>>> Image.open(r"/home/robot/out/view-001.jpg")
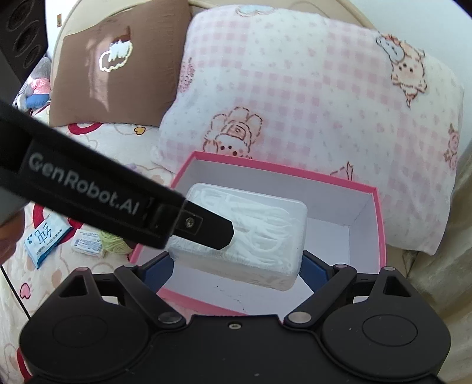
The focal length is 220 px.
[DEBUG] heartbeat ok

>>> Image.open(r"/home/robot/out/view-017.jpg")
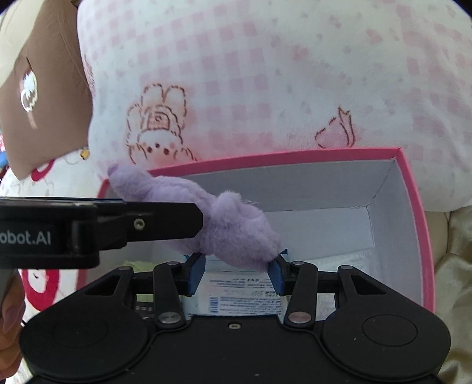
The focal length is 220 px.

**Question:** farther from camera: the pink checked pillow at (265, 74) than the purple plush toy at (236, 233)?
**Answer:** Yes

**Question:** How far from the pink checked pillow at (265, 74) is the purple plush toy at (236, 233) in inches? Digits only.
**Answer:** 6.1

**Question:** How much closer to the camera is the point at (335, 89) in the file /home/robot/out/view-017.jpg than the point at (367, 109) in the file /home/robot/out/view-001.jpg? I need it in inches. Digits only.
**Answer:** 4.4

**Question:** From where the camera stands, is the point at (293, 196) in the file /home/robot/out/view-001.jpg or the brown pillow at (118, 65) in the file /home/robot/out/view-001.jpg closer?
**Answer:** point at (293, 196) in the file /home/robot/out/view-001.jpg

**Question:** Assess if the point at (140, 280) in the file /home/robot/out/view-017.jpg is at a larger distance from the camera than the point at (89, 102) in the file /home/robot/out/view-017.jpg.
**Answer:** No

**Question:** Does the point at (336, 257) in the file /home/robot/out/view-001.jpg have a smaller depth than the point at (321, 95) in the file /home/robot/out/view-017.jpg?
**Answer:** No

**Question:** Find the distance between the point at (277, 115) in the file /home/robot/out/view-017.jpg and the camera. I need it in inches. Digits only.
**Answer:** 7.7

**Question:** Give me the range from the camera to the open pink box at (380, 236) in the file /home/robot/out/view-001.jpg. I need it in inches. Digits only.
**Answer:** 9.0

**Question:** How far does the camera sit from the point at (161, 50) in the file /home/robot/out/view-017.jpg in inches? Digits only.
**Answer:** 7.5

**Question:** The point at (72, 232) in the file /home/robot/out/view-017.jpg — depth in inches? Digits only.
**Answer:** 2.4

